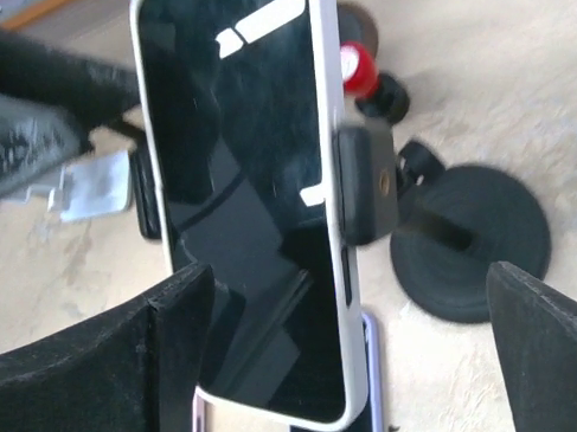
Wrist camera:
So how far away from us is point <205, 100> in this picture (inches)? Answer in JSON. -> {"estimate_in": 6.6}
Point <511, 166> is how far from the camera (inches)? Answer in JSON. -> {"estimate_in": 13.6}
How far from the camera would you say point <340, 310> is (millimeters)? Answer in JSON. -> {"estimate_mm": 155}
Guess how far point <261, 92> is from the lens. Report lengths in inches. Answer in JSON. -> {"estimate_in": 6.1}
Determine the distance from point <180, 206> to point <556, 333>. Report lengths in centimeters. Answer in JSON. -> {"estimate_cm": 12.8}
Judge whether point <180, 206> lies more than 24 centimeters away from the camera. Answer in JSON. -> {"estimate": false}
